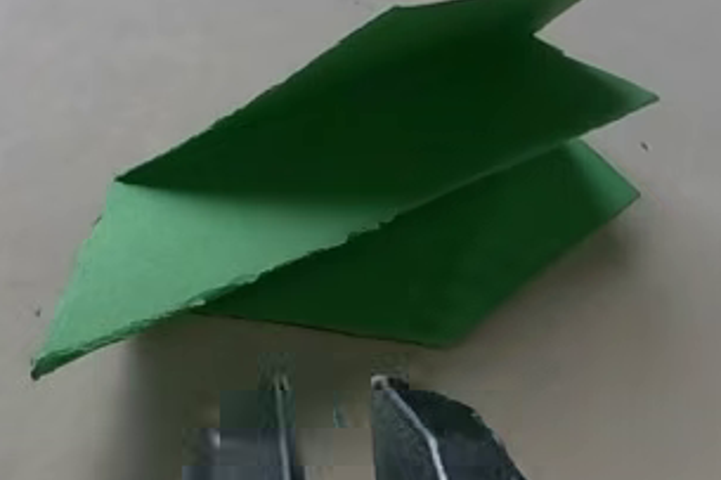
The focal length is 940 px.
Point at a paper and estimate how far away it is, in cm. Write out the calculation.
Pixel: (377, 202)
Endpoints: (288, 79), (451, 342)
Size in pixels = √((451 − 288)² + (342 − 79)²) = 309 px
Physical size ≈ 6.0 cm
Depth = focal length × physical size / size in pixels = 940 × 6.0 / 309 = 18.3 cm
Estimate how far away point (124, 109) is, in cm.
20.0
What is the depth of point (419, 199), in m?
0.176
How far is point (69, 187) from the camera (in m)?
0.186
